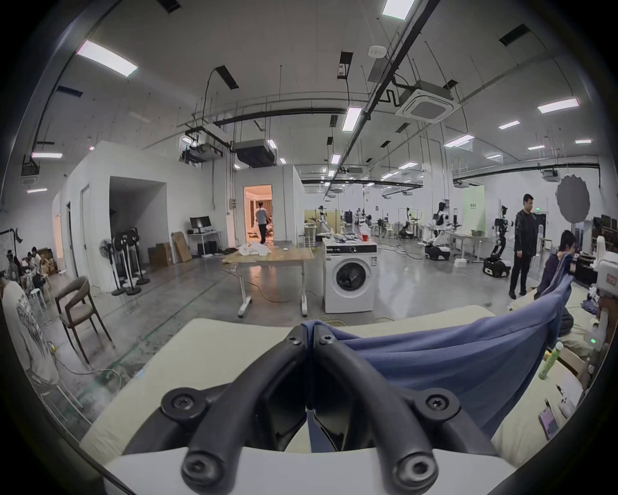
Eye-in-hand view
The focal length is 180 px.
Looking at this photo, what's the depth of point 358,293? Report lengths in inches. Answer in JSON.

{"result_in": 81.0}

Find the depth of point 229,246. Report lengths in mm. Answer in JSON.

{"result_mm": 6294}

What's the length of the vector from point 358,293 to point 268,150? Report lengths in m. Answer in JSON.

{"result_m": 5.431}

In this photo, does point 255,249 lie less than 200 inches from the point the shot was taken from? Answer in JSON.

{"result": true}

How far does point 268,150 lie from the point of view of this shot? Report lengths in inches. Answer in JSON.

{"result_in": 213.3}

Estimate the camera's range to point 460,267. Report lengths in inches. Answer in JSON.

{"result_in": 131.7}

